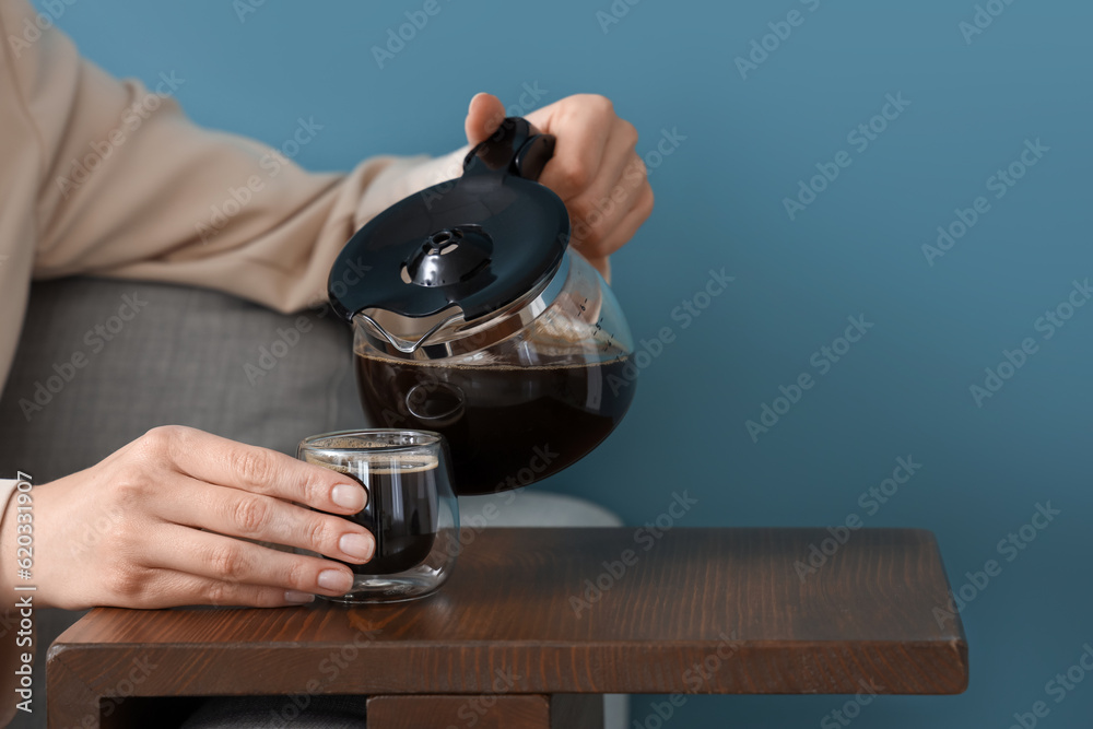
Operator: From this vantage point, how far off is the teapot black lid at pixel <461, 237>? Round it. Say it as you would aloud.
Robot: sixty-eight centimetres
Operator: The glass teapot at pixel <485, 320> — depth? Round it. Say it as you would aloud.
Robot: sixty-six centimetres
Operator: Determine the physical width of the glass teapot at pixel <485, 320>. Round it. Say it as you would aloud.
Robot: fifteen centimetres
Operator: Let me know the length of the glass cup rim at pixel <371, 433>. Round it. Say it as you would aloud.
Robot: seven centimetres
